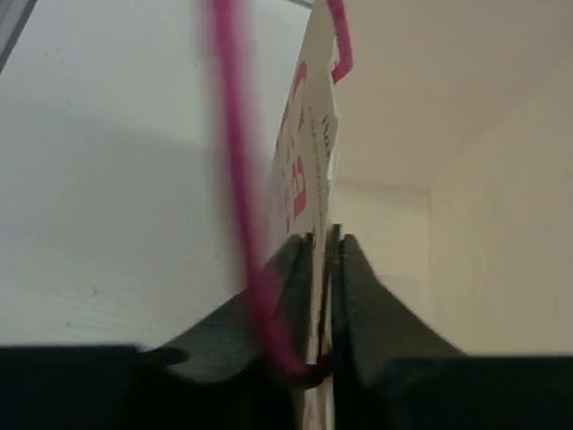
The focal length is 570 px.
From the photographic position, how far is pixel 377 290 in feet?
0.357

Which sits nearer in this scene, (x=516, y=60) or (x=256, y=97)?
(x=516, y=60)

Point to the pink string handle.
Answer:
[228,89]

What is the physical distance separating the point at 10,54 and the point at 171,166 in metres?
0.133

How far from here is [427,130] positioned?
31.9 cm

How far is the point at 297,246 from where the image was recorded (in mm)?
132

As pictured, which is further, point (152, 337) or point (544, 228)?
point (152, 337)

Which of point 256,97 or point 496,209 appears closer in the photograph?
point 496,209

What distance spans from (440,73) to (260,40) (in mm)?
209

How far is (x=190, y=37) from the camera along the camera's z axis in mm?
431

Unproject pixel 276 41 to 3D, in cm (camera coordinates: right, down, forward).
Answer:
(-0.7, -13.6, 44.5)

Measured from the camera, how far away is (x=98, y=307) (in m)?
0.369

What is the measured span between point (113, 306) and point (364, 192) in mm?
178

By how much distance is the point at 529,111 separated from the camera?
0.266 metres

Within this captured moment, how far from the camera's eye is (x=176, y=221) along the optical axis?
39.2cm

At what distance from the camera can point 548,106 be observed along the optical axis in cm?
25.4

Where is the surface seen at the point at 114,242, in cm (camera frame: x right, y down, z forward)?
(-10.9, 1.7, 38.1)

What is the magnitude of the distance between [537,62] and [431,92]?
0.185ft
